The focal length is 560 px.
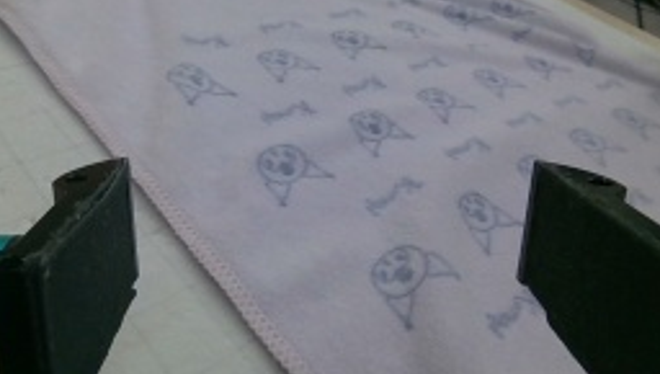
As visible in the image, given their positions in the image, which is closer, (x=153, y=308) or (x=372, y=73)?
(x=153, y=308)

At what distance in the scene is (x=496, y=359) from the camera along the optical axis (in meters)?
0.176

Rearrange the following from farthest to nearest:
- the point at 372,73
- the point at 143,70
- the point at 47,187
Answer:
1. the point at 372,73
2. the point at 143,70
3. the point at 47,187

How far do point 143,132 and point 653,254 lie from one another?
0.567ft

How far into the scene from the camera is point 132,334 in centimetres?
14.4

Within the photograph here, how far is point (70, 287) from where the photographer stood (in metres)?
0.071

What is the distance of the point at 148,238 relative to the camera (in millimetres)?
169

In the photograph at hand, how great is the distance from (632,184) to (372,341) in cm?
18.0

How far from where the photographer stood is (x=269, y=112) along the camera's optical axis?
0.784 feet

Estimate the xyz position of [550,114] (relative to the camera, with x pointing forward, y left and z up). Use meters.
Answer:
(0.314, -0.118, 0.039)

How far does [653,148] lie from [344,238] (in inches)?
8.32

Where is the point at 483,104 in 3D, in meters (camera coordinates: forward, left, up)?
(0.301, -0.079, 0.043)

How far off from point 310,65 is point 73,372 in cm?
22.6

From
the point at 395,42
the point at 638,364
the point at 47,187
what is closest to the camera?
the point at 638,364

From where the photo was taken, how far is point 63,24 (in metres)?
0.244

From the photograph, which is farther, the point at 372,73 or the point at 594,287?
the point at 372,73

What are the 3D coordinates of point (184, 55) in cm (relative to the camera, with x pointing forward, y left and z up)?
(25.4, 6.8, 6.1)

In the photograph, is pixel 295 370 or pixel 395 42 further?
pixel 395 42

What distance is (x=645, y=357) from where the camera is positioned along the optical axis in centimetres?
7.6

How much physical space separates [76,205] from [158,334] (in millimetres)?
79

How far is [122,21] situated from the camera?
260mm

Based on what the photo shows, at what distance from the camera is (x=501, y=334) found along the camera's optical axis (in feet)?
0.604

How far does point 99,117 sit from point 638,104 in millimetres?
316
